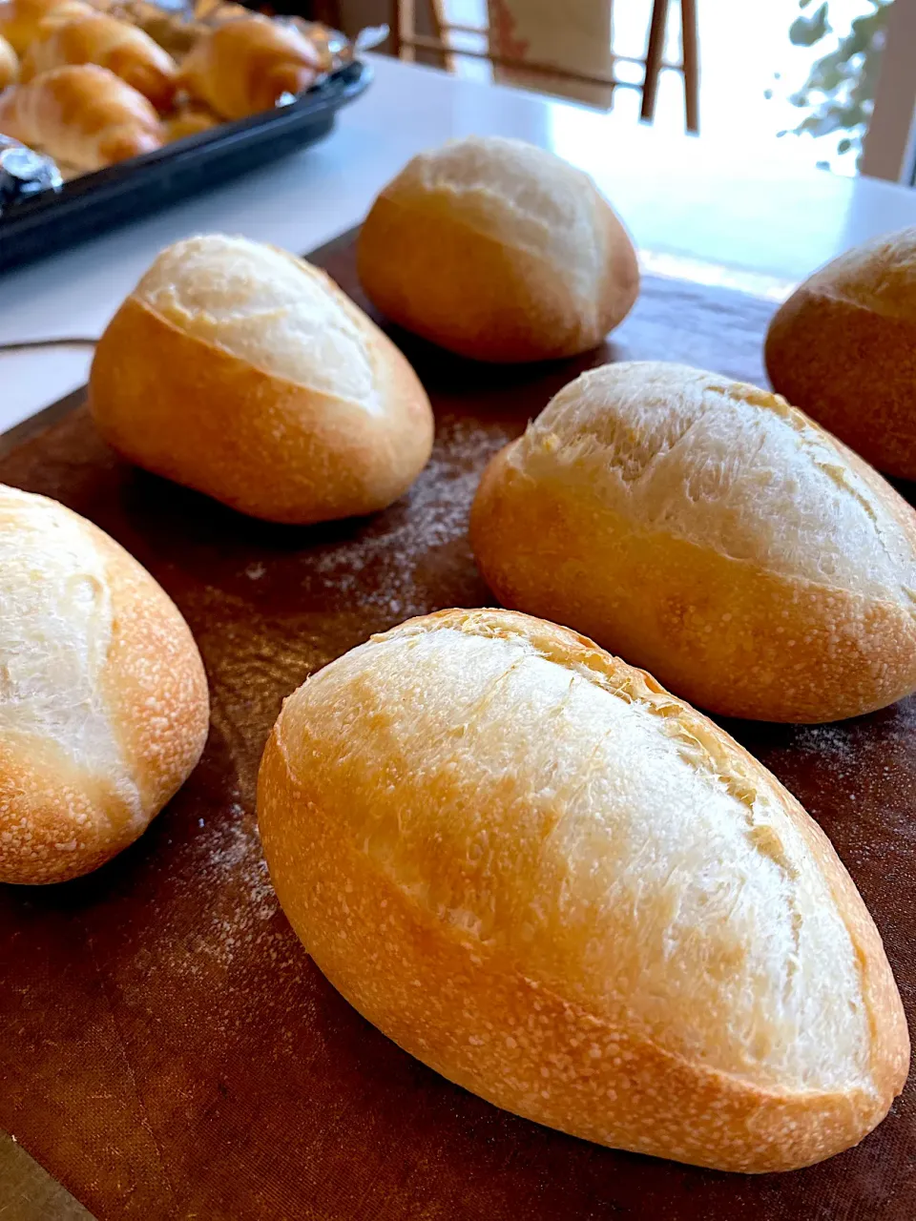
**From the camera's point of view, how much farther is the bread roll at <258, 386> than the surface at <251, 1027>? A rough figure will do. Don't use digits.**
ninety-three millimetres

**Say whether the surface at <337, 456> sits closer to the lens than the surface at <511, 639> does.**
no

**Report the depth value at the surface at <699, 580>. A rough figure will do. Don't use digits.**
four hundred thirty-eight millimetres

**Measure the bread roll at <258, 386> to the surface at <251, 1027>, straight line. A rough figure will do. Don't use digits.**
two hundred millimetres

